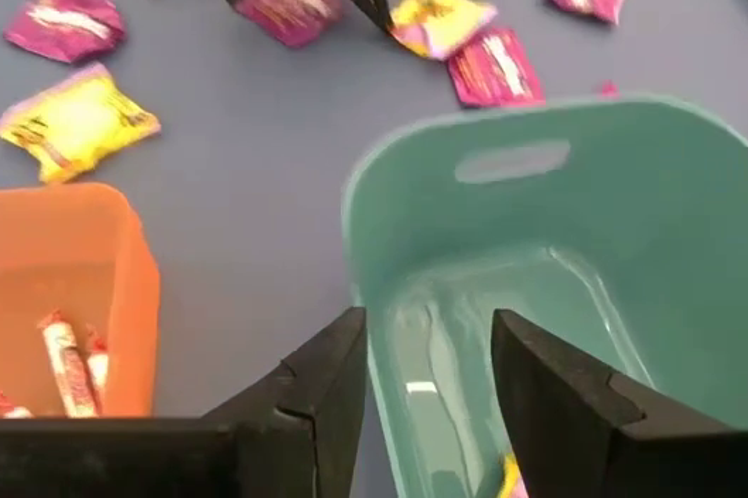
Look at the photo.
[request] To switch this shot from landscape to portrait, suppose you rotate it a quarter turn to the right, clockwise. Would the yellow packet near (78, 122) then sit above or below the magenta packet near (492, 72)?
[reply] above
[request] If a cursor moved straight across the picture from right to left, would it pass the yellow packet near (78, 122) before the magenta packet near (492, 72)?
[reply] no
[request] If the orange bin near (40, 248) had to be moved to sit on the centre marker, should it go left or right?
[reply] right
